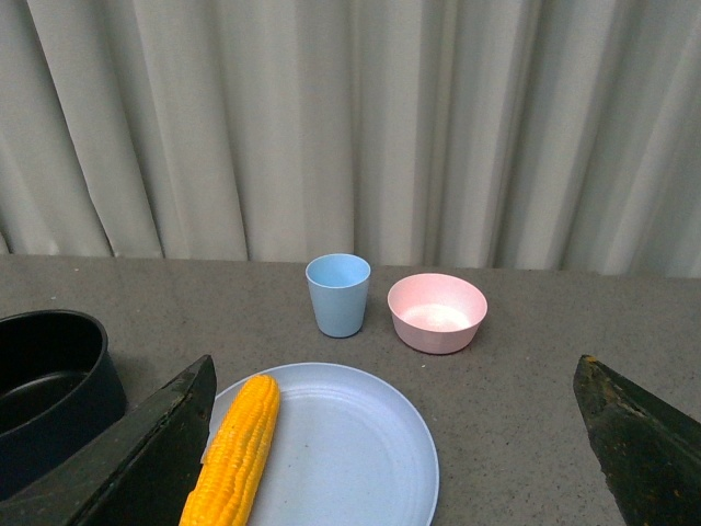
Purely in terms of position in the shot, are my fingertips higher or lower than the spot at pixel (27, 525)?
Higher.
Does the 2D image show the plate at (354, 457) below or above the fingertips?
Below.
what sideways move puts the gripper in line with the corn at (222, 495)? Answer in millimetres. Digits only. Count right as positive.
-99
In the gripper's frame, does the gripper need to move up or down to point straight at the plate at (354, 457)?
down
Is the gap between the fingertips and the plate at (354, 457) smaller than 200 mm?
No.
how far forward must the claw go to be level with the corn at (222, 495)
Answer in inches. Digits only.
4.3
